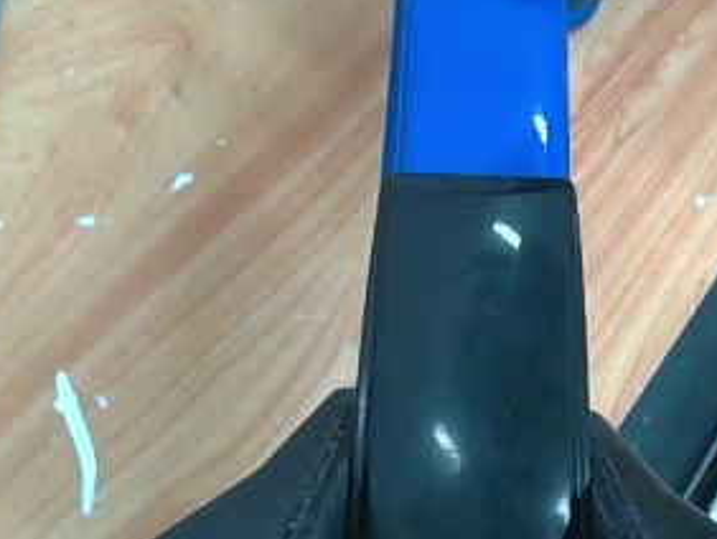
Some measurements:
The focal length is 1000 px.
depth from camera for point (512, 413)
11.8 centimeters
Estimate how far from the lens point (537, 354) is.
12.1 centimeters
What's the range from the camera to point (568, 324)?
12.3 centimeters
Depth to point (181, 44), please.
28.0 centimeters
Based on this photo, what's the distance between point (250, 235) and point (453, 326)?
15.3 centimeters
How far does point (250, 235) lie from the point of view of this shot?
27.0 centimeters
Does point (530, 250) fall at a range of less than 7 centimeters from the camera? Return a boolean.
False
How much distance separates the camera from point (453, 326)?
12.3 centimeters
